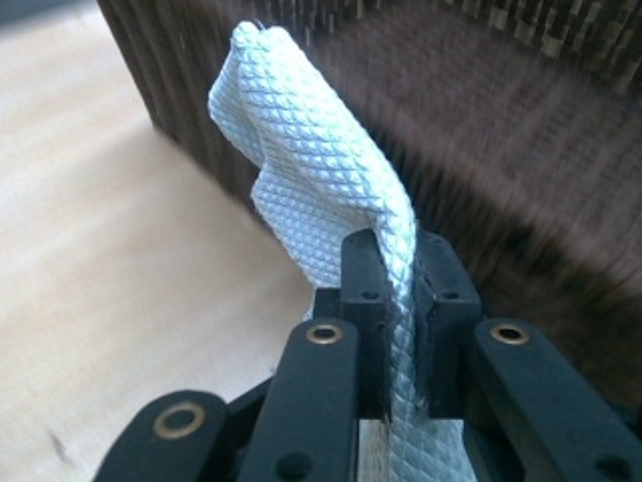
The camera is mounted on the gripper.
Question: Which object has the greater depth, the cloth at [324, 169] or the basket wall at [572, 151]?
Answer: The basket wall is deeper.

